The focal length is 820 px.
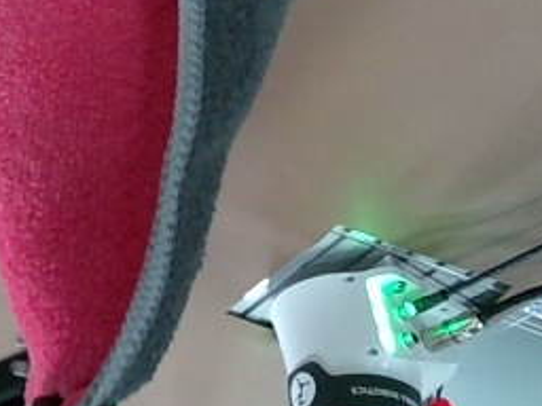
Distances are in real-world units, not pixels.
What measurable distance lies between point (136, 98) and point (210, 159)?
0.021 metres

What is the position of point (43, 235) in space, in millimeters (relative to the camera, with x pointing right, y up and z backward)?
(-44, -6, -156)

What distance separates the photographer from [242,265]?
2.792 feet

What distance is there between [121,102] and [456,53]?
0.510 metres

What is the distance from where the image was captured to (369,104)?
67.4 cm

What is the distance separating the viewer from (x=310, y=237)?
817mm

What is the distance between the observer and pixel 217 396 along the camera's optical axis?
3.594 feet

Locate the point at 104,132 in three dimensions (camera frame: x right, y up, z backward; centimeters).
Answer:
(-3.4, 1.4, -16.2)

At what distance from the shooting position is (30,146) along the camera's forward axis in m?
0.163

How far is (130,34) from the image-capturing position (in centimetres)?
16.9

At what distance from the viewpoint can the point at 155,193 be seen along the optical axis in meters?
0.158

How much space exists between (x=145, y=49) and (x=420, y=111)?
0.539m

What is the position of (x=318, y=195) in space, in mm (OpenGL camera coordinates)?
(41, 8, -765)

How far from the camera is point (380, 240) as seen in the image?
82.8 cm

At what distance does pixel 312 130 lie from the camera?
69.4 cm

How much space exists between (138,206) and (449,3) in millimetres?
487

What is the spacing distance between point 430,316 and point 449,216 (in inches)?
4.76
